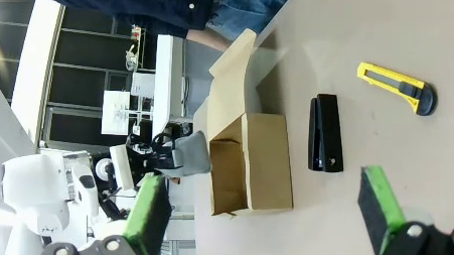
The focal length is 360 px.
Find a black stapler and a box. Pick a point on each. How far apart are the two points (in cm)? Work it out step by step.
Black stapler: at (325, 148), depth ≈ 52.1 cm
Box: at (248, 138), depth ≈ 65.2 cm
Difference in the image plane ≈ 11.4 cm
Depth difference = 65.2 - 52.1 = 13.1 cm
Distance = √(difference in the image plane² + depth difference²) = √(11.4² + 13.1²) = 17.4 cm
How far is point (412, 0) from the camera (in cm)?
42.0
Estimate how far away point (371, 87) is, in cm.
48.3
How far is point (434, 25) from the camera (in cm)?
38.5
